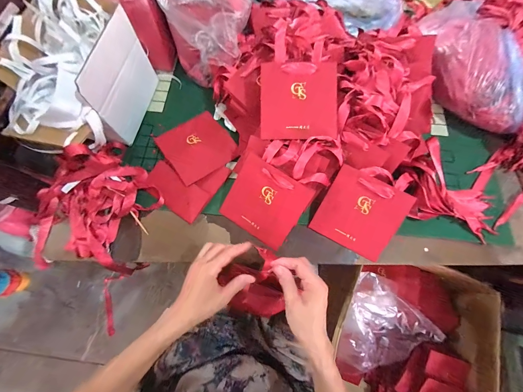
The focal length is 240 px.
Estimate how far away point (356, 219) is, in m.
0.441
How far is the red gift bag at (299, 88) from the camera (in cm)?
43.9
